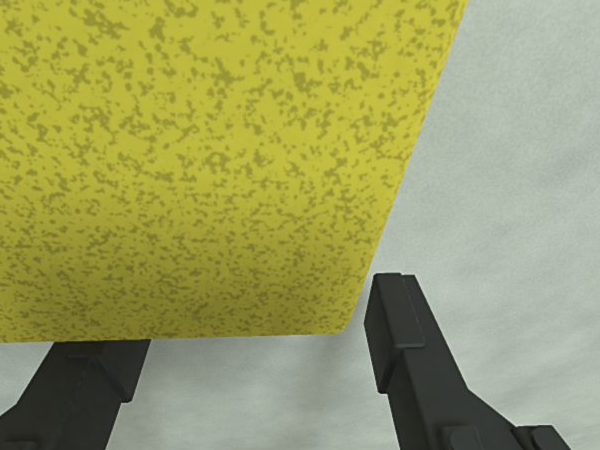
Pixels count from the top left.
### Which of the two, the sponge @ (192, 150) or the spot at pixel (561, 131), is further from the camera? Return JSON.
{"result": "spot at pixel (561, 131)"}

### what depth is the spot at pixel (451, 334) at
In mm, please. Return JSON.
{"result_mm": 155}

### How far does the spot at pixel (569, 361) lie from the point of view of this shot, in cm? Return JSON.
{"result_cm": 18.8}

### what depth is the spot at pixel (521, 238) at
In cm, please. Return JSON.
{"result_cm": 11.8}

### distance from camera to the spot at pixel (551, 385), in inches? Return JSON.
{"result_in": 8.2}

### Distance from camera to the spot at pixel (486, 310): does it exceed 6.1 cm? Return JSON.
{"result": true}

